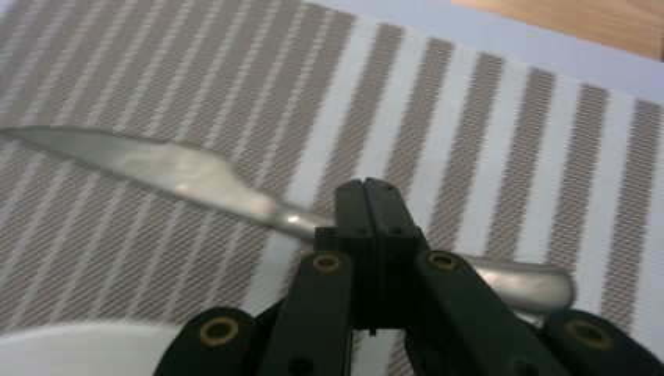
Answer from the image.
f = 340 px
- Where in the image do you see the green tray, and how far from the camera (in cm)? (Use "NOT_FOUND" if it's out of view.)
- NOT_FOUND
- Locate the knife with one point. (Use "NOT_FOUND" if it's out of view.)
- (196, 177)
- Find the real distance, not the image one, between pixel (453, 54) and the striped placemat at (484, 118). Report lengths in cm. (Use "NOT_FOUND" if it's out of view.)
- about 3.3 cm
